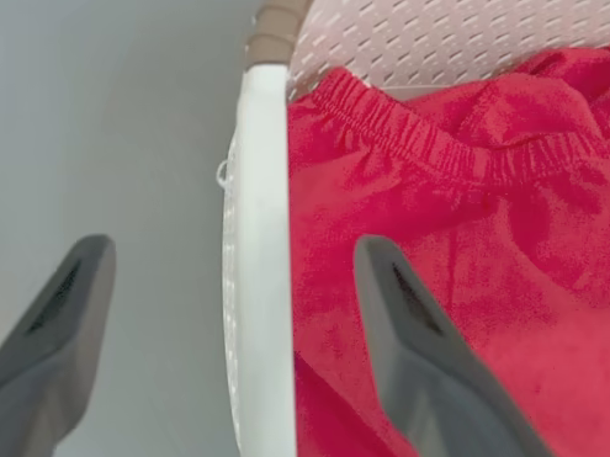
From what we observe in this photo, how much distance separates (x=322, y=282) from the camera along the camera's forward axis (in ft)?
0.65

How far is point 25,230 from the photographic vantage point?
0.785ft

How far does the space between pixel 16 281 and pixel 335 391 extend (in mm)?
141

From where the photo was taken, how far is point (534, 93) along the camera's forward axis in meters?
0.23

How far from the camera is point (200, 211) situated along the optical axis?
0.26m

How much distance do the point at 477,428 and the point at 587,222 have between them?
154mm

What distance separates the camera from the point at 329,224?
200 millimetres

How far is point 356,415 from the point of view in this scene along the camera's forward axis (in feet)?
0.62

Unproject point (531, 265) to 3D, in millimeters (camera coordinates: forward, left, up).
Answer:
(202, -70, -12)

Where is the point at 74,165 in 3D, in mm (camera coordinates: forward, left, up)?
(246, 99, 27)

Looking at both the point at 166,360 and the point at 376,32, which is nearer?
the point at 376,32

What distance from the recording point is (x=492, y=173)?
0.736 feet

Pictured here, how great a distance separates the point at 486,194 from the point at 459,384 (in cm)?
15.1

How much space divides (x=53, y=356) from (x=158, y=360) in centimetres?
18.3

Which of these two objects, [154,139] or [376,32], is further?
[154,139]

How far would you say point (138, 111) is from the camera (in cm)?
25.5

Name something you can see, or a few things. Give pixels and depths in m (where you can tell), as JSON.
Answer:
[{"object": "white loop handle", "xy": [263, 354]}, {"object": "red clothes", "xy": [536, 290], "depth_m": 0.199}]
